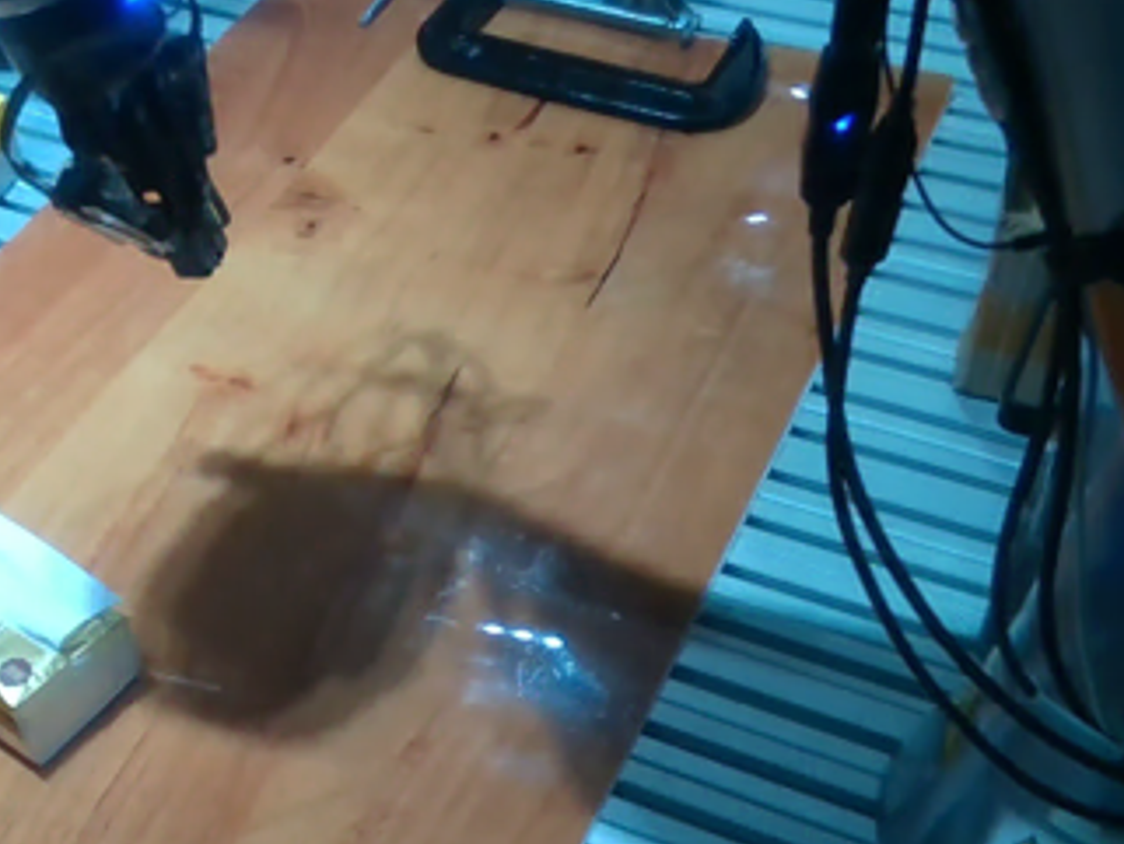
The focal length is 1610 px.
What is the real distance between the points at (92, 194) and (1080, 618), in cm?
47.8
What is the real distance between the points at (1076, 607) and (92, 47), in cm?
49.5
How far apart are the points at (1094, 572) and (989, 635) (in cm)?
5.9
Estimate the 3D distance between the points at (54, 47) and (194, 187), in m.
0.122
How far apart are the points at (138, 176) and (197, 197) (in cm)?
4.1
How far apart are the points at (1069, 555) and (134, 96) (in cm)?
47.8
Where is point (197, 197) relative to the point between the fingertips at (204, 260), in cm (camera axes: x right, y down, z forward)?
0.0, -2.7, -2.7
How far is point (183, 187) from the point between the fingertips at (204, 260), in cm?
4.3
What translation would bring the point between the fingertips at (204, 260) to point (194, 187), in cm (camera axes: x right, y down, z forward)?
-0.2, -3.2, -3.0
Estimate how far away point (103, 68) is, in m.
0.731
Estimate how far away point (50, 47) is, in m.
0.721
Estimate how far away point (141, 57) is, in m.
0.739
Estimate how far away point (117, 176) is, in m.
0.801
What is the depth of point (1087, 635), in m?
0.676
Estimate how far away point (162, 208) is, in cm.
80.4
